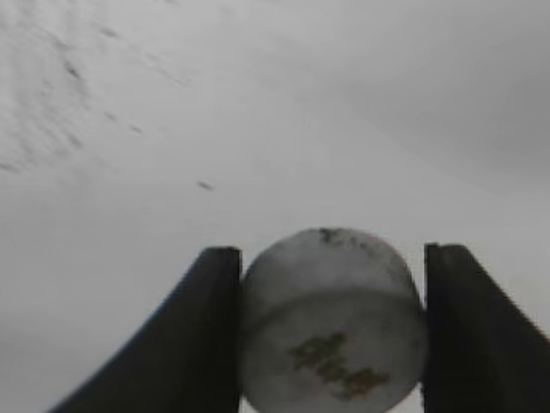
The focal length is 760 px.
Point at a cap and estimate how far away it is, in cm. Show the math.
Pixel: (328, 328)
Edge pixels: (240, 330), (426, 330)
Apparent span = 426 - 240 = 186 px
True span ~ 2.6 cm
Depth = focal length * true span / apparent span = 760 * 2.6 / 186 = 10.6 cm
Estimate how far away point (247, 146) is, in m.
0.251
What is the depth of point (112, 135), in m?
0.248
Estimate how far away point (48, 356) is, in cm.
28.4
